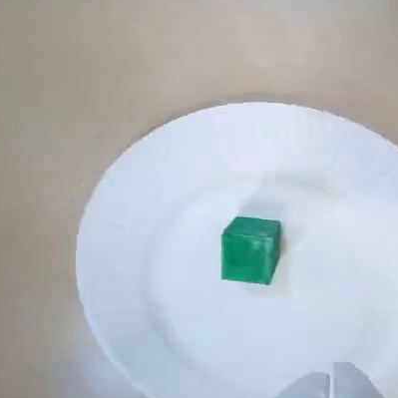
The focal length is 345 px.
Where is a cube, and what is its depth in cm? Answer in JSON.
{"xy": [251, 251], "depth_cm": 14.1}
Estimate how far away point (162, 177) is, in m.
0.153
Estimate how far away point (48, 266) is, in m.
0.187
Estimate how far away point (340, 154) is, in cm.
13.9
